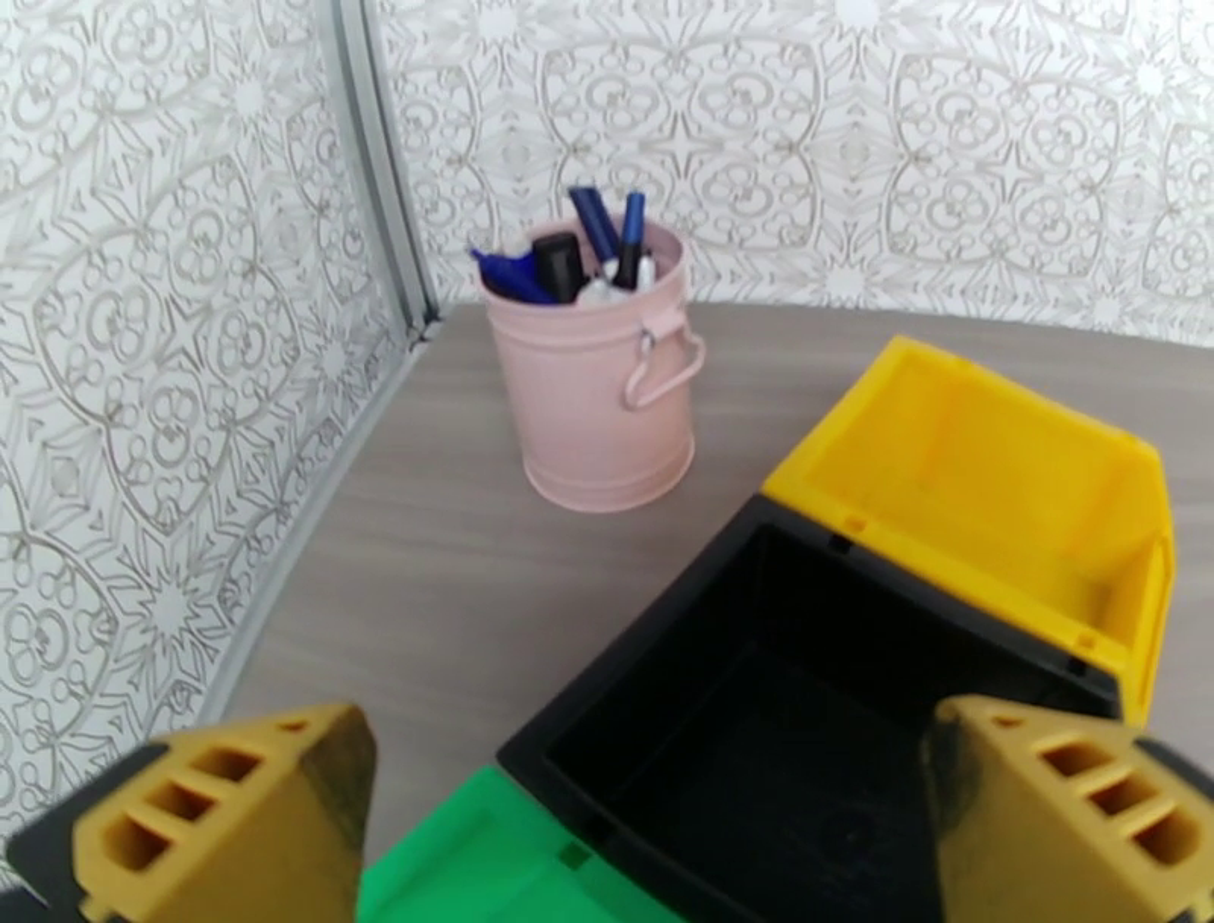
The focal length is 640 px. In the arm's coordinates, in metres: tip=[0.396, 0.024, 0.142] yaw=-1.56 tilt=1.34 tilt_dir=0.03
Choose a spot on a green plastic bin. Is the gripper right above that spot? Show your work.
Green plastic bin: at (490, 856)
Spot straight below the gripper: (661, 836)
Gap right in the picture ≈ -0.051 m
Gap up in the picture ≈ -0.001 m
Picture right, in the arm's axes = (cos(yaw), sin(yaw)) = (cos(-1.56), sin(-1.56)) = (0.011, -1.000)
Picture up, in the arm's axes = (-sin(yaw), cos(yaw)) = (1.000, 0.011)
Move = gap right * picture right + gap up * picture up = -0.051 * (0.011, -1.000) + (-0.001) * (1.000, 0.011) = (-0.002, 0.051) m
New position = tip + move = (0.396, 0.024) + (-0.002, 0.051) = (0.394, 0.075) m
Length of the move = sqrt((-0.002)^2 + 0.051^2) = 0.051 m
Lined up (within 0.02 m)? 0.051 >= 0.02, so no
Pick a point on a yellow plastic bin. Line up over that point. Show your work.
Yellow plastic bin: at (1022, 504)
Spot straight below the gripper: (661, 836)
Gap right in the picture ≈ 0.176 m
Gap up in the picture ≈ 0.139 m
Picture right, in the arm's axes = (cos(yaw), sin(yaw)) = (cos(-1.56), sin(-1.56)) = (0.011, -1.000)
Picture up, in the arm's axes = (-sin(yaw), cos(yaw)) = (1.000, 0.011)
Move = gap right * picture right + gap up * picture up = 0.176 * (0.011, -1.000) + 0.139 * (1.000, 0.011) = (0.141, -0.174) m
New position = tip + move = (0.396, 0.024) + (0.141, -0.174) = (0.537, -0.150) m
Length of the move = sqrt(0.141^2 + (-0.174)^2) = 0.224 m
Already lined up (within 0.02 m)? 0.224 >= 0.02, so no
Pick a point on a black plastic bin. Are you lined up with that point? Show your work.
Black plastic bin: at (730, 752)
Spot straight below the gripper: (661, 836)
Gap right in the picture ≈ 0.026 m
Gap up in the picture ≈ 0.050 m
Picture right, in the arm's axes = (cos(yaw), sin(yaw)) = (cos(-1.56), sin(-1.56)) = (0.011, -1.000)
Picture up, in the arm's axes = (-sin(yaw), cos(yaw)) = (1.000, 0.011)
Move = gap right * picture right + gap up * picture up = 0.026 * (0.011, -1.000) + 0.050 * (1.000, 0.011) = (0.050, -0.025) m
New position = tip + move = (0.396, 0.024) + (0.050, -0.025) = (0.446, -0.001) m
Length of the move = sqrt(0.050^2 + (-0.025)^2) = 0.056 m
Lined up (within 0.02 m)? 0.056 >= 0.02, so no
